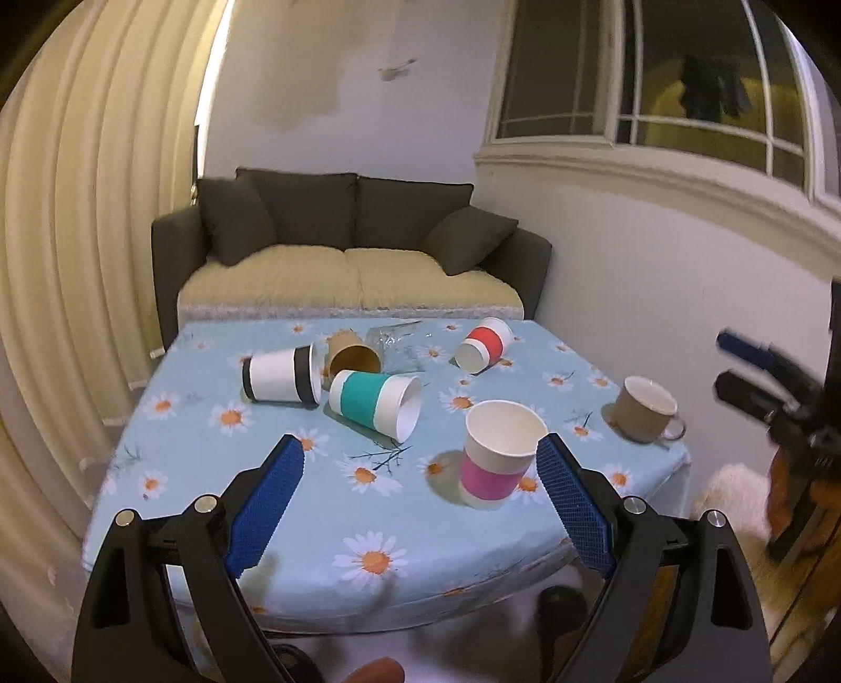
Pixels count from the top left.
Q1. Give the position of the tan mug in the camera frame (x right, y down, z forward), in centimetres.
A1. (31.3, 8.3, 37.6)

